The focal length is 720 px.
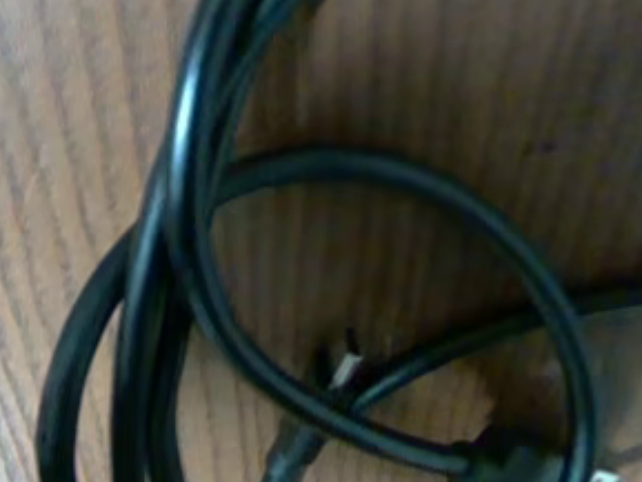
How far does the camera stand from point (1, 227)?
0.10 metres

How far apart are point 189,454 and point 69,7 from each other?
0.09 metres

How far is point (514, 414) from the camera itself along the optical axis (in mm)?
137

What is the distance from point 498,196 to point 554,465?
51mm

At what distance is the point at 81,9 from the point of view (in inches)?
3.14

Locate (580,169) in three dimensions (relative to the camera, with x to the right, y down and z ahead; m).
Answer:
(0.034, -0.009, 0.105)

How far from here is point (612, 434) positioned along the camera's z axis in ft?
0.48

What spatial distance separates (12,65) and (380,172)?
0.05 m

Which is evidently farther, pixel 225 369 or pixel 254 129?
pixel 225 369

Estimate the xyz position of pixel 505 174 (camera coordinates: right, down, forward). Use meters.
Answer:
(0.024, -0.009, 0.104)

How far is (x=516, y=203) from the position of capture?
0.11m

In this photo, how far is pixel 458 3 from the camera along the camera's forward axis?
88mm

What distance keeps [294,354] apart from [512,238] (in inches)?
1.50

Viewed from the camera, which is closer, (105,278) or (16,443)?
(105,278)

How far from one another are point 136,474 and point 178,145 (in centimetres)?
4.7

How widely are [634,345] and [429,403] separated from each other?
0.111ft

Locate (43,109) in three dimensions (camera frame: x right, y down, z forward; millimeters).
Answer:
(-35, -17, 86)

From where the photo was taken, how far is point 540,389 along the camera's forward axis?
0.13 meters

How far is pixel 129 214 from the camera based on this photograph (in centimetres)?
9.8

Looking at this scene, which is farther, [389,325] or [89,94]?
[389,325]

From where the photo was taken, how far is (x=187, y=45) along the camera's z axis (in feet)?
0.24
